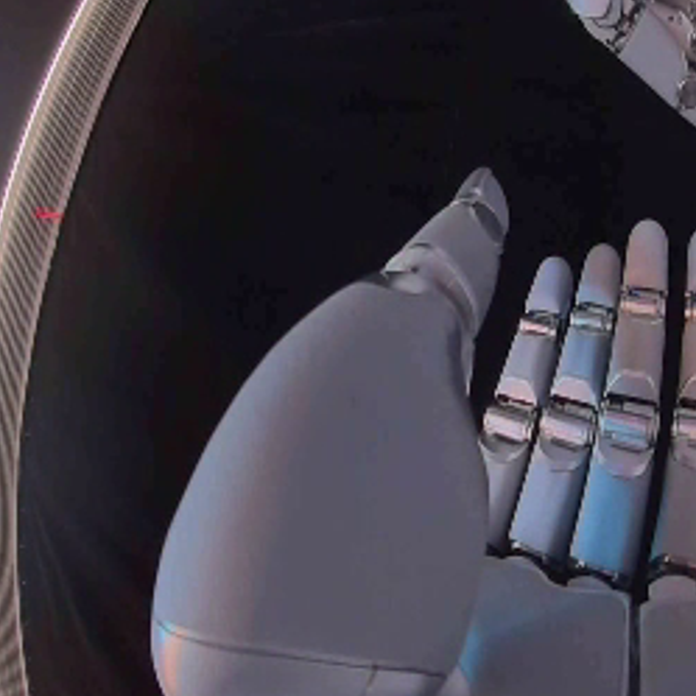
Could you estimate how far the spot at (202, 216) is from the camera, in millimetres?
The spot at (202, 216) sits about 865 mm away.
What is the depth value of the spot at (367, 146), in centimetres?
Approximately 74 cm.
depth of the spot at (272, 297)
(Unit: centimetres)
About 77 cm from the camera.
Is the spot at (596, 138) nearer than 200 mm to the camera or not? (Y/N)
N.
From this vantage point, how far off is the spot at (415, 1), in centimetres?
Looks like 75 cm.
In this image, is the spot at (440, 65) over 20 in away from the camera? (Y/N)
Y.
